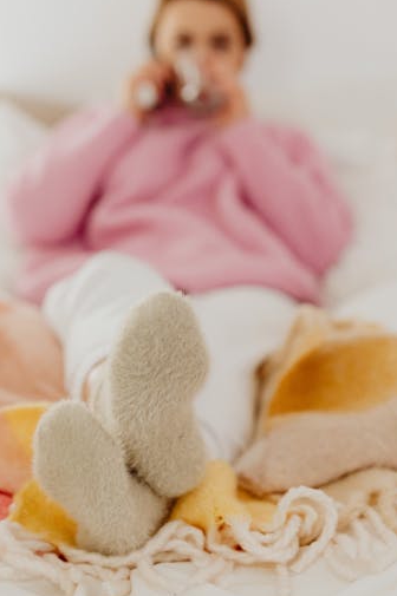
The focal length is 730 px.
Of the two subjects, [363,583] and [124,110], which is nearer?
[363,583]

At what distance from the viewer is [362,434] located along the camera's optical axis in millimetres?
593

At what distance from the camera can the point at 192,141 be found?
3.75 ft

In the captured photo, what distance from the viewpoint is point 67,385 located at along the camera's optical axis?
67 cm

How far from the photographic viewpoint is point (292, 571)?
496mm

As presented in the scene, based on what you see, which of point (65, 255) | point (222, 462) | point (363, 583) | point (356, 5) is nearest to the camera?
point (363, 583)

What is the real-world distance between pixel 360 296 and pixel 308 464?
0.40 meters

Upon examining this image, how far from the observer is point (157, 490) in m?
0.53

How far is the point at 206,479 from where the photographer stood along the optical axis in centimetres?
55

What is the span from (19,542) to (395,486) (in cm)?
28

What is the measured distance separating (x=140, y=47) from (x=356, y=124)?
1.54 feet

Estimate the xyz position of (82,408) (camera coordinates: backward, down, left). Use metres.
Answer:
(-0.48, 0.07, 0.08)

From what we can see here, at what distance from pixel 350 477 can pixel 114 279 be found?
0.30 meters

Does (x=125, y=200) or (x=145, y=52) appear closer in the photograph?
(x=125, y=200)

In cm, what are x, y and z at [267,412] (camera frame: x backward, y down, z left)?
(-68, 11, -6)

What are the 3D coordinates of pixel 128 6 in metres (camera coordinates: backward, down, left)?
(-1.46, -0.60, 0.14)

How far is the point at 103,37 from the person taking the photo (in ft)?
4.85

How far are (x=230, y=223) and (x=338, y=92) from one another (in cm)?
54

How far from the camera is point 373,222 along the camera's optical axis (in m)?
1.11

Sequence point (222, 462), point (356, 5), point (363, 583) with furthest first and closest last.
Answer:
point (356, 5) > point (222, 462) > point (363, 583)

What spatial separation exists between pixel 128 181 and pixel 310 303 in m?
0.32

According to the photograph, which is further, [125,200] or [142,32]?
[142,32]

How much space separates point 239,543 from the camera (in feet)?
1.66
